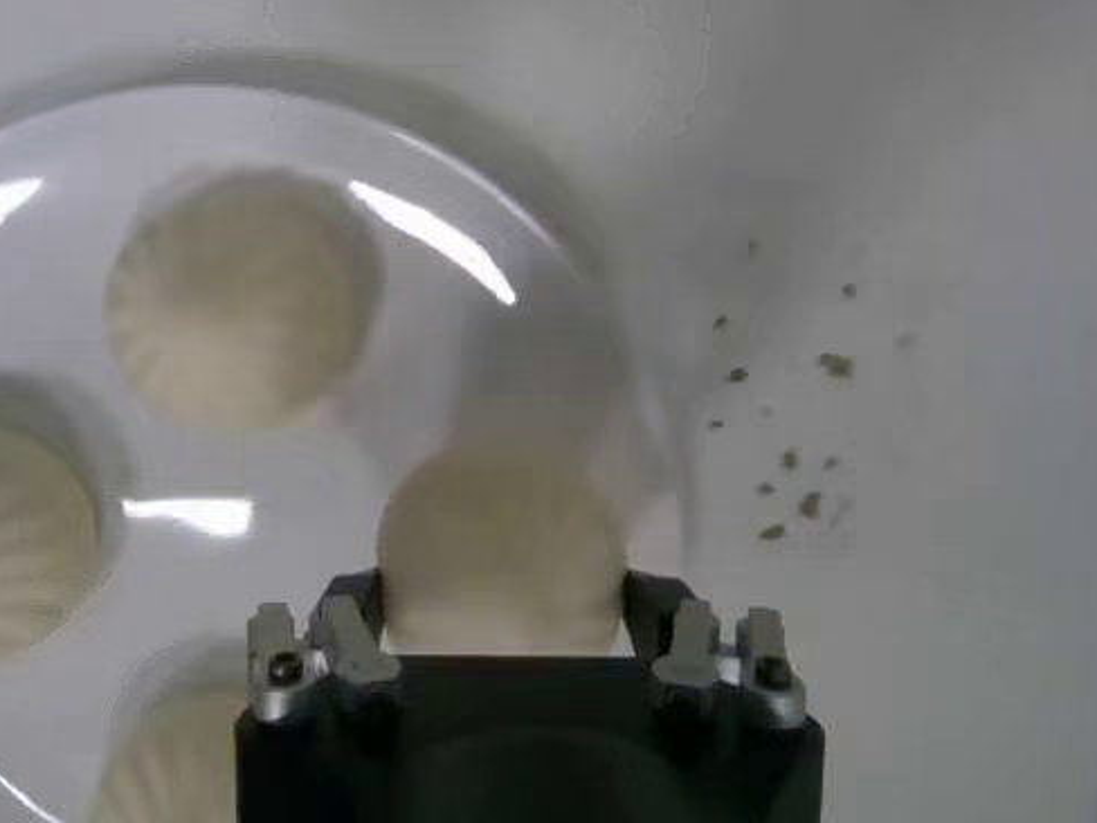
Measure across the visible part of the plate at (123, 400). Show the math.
Actual span ≈ 19.1 cm
Endpoints: (10, 129), (233, 660)
Apparent span = √((233 − 10)² + (660 − 129)²) = 576 px
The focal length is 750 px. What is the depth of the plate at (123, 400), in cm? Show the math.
Distance = focal length × actual span ÷ apparent span = 750 × 19.1 ÷ 576 = 24.9 cm
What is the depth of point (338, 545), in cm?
27.1
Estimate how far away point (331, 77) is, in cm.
26.8
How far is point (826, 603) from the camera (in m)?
0.305
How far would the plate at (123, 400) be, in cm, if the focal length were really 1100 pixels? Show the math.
Distance = focal length × actual span ÷ apparent span = 1100 × 19.1 ÷ 576 = 36.5 cm
